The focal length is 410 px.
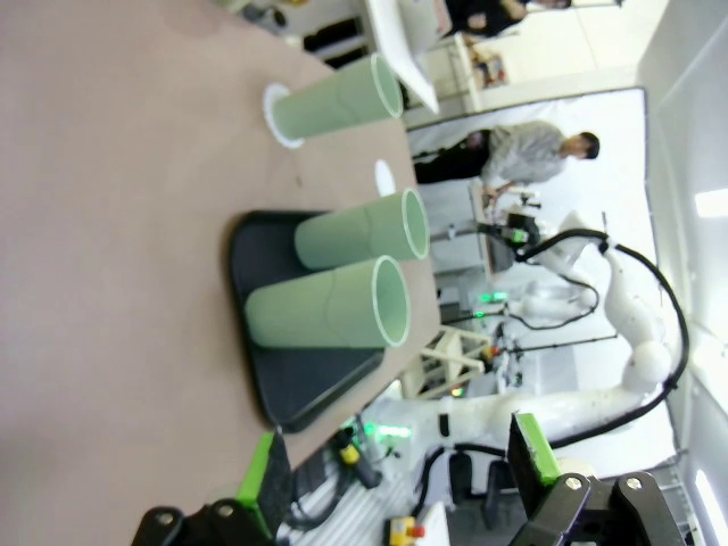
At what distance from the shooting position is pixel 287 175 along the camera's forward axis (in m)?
0.545

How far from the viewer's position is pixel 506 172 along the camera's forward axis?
2.149 m

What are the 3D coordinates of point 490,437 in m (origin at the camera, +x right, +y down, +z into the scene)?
(0.291, 0.365, 0.889)

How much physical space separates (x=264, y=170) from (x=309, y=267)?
14.2 centimetres

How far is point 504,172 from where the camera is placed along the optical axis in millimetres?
2145

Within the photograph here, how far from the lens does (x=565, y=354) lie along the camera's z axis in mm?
2625

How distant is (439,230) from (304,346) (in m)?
2.368

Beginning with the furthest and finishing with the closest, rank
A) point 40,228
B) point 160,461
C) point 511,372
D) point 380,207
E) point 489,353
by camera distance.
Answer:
point 511,372 > point 489,353 > point 380,207 > point 160,461 > point 40,228

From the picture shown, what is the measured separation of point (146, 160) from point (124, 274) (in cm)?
11.0

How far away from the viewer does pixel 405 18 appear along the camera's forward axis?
1293 millimetres

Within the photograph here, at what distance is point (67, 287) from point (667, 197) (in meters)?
4.802

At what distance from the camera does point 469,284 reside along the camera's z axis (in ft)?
8.636

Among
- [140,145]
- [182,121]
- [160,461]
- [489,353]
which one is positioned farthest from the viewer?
[489,353]

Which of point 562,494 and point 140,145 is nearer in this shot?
point 562,494

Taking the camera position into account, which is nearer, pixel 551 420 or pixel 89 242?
pixel 89 242

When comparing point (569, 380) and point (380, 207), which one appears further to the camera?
point (569, 380)

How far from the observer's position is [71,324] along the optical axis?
254 mm

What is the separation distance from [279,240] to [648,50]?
4567 mm

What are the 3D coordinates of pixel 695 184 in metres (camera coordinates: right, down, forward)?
(3.076, -0.891, 2.910)

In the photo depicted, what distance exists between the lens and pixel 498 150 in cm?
210.3

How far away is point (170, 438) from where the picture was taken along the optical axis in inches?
12.62

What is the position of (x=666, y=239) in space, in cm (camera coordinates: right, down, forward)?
(323.5, -44.2, 362.8)

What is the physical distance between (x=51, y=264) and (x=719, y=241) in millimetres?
4117
